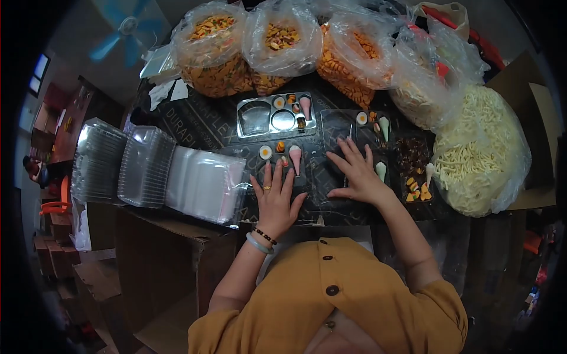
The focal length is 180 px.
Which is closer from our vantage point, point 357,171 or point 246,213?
point 357,171

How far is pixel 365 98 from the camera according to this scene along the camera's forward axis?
17.10 inches

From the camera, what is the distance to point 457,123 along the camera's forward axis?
13.45 inches

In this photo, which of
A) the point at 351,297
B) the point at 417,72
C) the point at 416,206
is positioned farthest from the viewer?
the point at 416,206

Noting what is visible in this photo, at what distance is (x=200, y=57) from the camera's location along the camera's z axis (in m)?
0.310

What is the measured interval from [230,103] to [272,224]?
344 mm

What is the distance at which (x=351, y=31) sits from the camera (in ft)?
0.973

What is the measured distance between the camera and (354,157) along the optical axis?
380 mm

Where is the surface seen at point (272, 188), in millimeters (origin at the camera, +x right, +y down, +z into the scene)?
(-42, 25, 378)

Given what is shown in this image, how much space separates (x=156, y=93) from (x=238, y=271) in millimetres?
655

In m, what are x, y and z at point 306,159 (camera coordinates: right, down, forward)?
(0.032, -0.041, 0.428)

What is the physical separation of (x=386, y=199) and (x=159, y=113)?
2.286ft

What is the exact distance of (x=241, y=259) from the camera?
340 millimetres

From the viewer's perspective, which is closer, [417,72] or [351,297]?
[351,297]

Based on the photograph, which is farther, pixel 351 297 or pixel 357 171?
pixel 357 171

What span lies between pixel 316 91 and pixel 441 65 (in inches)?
15.30

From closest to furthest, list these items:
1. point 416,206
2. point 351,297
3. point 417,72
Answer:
point 351,297 < point 417,72 < point 416,206

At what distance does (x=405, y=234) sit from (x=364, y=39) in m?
0.556

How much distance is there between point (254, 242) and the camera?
0.350m

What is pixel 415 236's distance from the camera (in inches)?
11.97

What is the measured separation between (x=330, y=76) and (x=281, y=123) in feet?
0.598

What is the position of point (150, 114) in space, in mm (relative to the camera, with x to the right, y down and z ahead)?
(-477, -208, 441)

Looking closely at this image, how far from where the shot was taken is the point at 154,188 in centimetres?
36.6
